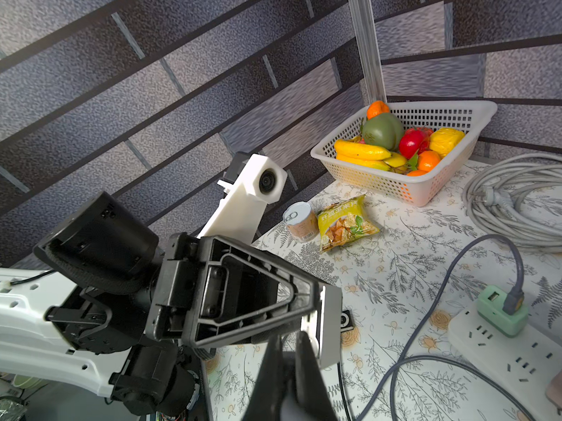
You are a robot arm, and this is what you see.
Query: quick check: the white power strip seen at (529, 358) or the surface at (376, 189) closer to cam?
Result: The white power strip seen at (529, 358) is in front.
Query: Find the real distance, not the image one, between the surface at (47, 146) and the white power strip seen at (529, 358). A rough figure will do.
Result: About 802 mm.
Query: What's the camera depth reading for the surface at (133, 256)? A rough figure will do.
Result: Roughly 193 mm from the viewpoint.
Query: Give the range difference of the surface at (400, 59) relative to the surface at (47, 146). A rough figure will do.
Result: Estimated 148 mm.
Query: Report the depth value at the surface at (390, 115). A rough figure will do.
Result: 586 mm from the camera.
